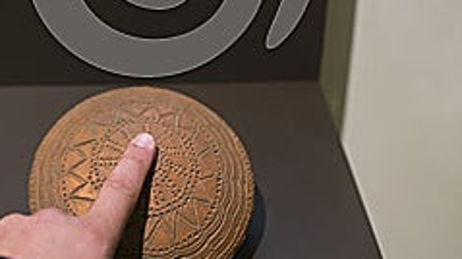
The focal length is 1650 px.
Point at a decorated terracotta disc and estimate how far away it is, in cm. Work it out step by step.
Position in the image: (173, 192)
Edge pixels: (66, 113), (232, 254)
Size in pixels = √((232 - 66)² + (254 - 113)²) = 218 px
True size ≈ 15.0 cm
Distance = focal length · true size / size in pixels = 1650 · 15.0 / 218 = 113.5 cm
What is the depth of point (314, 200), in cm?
123.7
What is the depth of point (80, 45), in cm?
134.2
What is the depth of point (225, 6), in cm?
133.4
